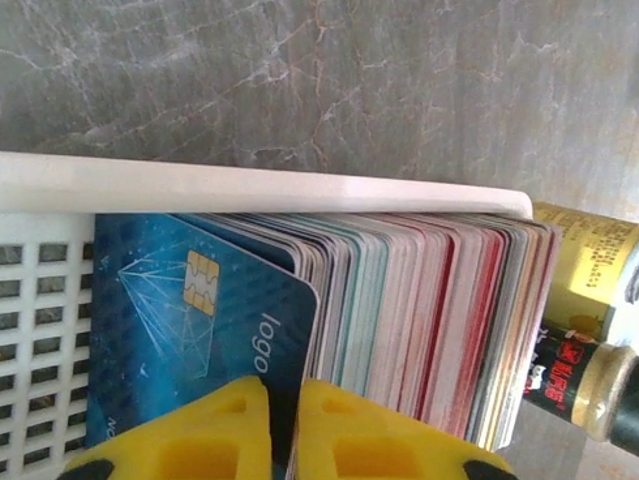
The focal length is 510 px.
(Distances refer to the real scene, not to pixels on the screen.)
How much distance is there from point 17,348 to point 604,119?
36.2cm

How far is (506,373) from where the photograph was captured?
6.94 inches

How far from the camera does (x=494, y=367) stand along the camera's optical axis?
167 mm

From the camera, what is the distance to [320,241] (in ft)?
0.300

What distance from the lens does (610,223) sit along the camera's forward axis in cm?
25.3

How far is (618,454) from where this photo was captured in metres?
0.584

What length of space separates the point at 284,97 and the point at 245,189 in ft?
0.204

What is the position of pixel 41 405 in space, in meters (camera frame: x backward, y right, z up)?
(-0.117, -0.066, -0.039)

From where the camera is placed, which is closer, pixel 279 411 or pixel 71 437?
pixel 279 411

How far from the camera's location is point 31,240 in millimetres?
105

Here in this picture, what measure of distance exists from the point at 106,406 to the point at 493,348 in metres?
0.112

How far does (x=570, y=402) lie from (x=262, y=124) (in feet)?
0.545

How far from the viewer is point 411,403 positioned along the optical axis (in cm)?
13.2

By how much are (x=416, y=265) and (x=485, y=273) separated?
0.118 ft

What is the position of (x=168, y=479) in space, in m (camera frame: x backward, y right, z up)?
(-0.070, -0.021, -0.033)

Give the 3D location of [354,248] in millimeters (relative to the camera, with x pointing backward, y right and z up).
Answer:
(-99, 6, -2)

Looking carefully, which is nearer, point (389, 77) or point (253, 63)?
point (253, 63)

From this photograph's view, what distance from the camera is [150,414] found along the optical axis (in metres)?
0.107

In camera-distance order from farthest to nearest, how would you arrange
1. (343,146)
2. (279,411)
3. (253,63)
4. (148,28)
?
(343,146) → (253,63) → (148,28) → (279,411)

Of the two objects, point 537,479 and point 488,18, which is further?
point 537,479

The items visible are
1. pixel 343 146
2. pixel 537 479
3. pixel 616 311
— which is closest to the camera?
pixel 343 146

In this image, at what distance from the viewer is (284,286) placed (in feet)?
0.269

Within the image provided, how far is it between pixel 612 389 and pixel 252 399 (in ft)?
0.570
